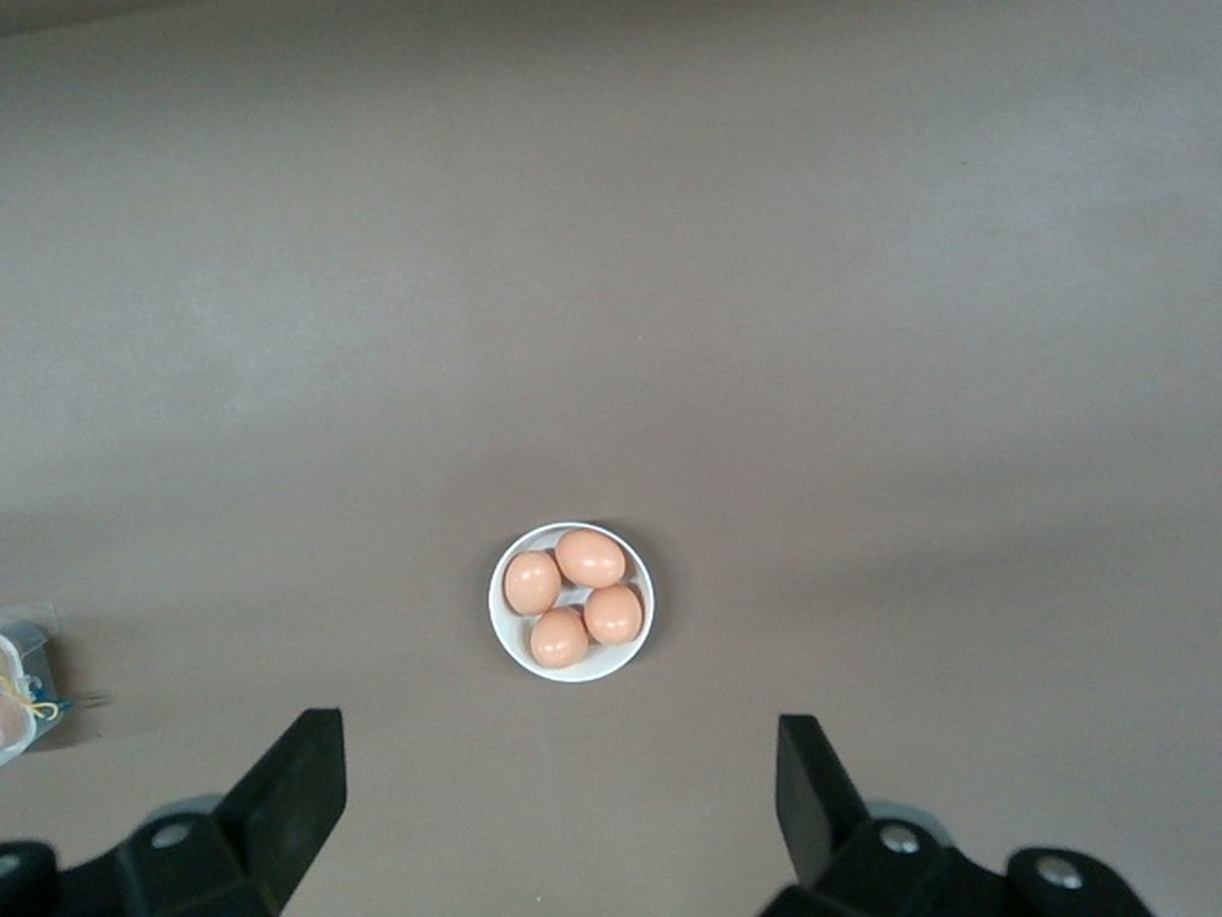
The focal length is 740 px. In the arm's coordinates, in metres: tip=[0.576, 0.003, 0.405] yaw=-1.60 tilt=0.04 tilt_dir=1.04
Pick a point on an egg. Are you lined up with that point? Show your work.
Egg: at (592, 562)
Where the gripper would land: (614, 488)
Gap right in the picture ~ -0.015 m
Gap up in the picture ~ -0.047 m
Picture right, in the arm's axes = (cos(yaw), sin(yaw)) = (cos(-1.60), sin(-1.60)) = (-0.029, -1.000)
Picture up, in the arm's axes = (-sin(yaw), cos(yaw)) = (1.000, -0.029)
Move = gap right * picture right + gap up * picture up = -0.015 * (-0.029, -1.000) + (-0.047) * (1.000, -0.029) = (-0.047, 0.016) m
New position = tip + move = (0.576, 0.003) + (-0.047, 0.016) = (0.529, 0.019) m
Length of the move = sqrt((-0.047)**2 + 0.016**2) = 0.050 m
Lined up (within 0.02 m)? 0.050 >= 0.02, so no
